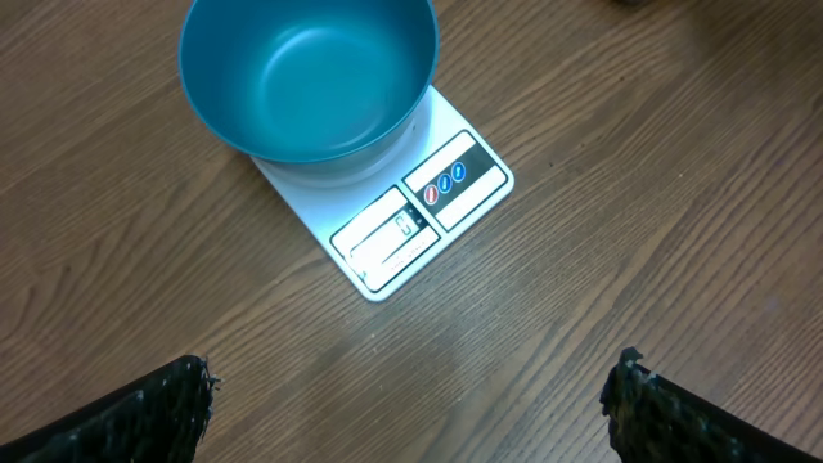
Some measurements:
left or right from the gripper to the scale at (x=387, y=203): left
the scale at (x=387, y=203) distance along gripper axis (cm): 23.4
side shift to align with the red button at (x=430, y=193) (cm): right 1.4
forward gripper travel left to the red button at (x=430, y=193) (cm): 24.1
